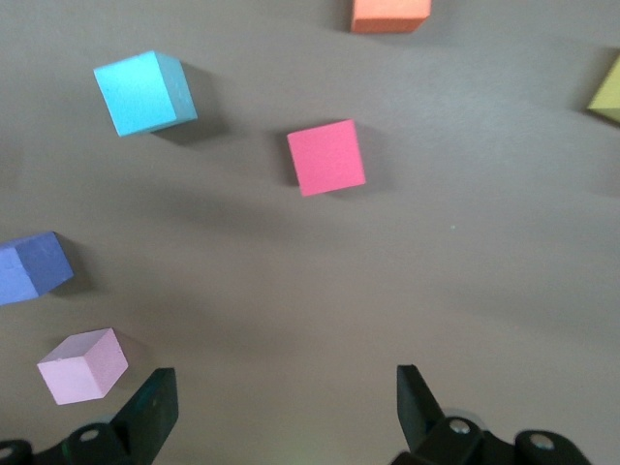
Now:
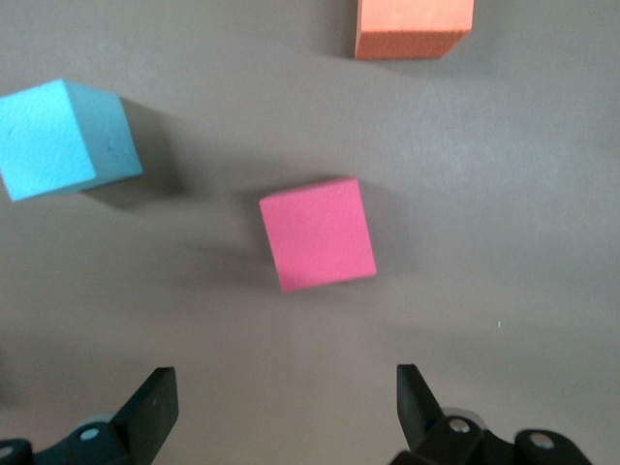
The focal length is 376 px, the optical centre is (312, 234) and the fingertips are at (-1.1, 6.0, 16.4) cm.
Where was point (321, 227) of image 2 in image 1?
[328, 153]
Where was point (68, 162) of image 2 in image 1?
[157, 108]
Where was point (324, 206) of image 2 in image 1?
[330, 140]
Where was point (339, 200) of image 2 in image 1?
[340, 135]
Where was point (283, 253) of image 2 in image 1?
[303, 169]
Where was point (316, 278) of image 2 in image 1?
[325, 186]
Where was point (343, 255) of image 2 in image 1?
[343, 171]
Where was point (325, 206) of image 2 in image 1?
[330, 140]
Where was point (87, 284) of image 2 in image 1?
[157, 202]
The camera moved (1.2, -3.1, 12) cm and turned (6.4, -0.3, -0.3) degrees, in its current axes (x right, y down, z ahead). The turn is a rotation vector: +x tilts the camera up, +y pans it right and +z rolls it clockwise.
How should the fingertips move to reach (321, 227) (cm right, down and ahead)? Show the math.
Match in image 1: (328, 153)
Lens distortion: small
Corrected for the turn = (328, 153) rotated by (-6.4, 0.3, 0.3) degrees = (330, 196)
Disparity in y = 196 - 227 = -31 px
Pixels from centre = 196 - 234 = -38 px
Depth = (focal length × move down - pixels from centre × move ahead) / disparity = (376 × (-3.1) - (-38) × 12) / (-31) = (-1165.6 - (-456)) / (-31) = -709.6 / (-31) = 22.9 cm
Right of the camera = (x - centre x) × depth / focal length = (321 - 312) × 22.9 / 376 = 0.5 cm
Down from the camera = (y - centre y) × depth / focal length = (227 - 234) × 22.9 / 376 = -0.4 cm
Offset = (right, down, depth) - fingertips = (0.5, -0.4, 22.9) - (-1.1, 6.0, 16.4) = (1.6, -6.4, 6.5) cm
Would closing now pinch that exact spot? no
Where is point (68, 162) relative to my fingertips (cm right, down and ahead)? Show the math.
Match in image 1: (157, 108)
Lens distortion: small
Corrected for the turn = (157, 108) rotated by (-6.4, 0.3, 0.3) degrees = (164, 153)
Disparity in x = 164 - 68 = 96 px
Pixels from centre = 164 - 312 = -148 px
Depth = (focal length × move right - pixels from centre × move ahead) / disparity = (376 × 1.2 - (-148) × 12) / 96 = (451.2 - (-1776)) / 96 = 2227.2 / 96 = 23.2 cm
Right of the camera ≈ -15.3 cm
Down from the camera ≈ -4.5 cm
Offset = (right, down, depth) - fingertips = (-15.3, -4.5, 23.2) - (-1.1, 6.0, 16.4) = (-14.2, -10.5, 6.8) cm
Would closing now pinch that exact spot? no
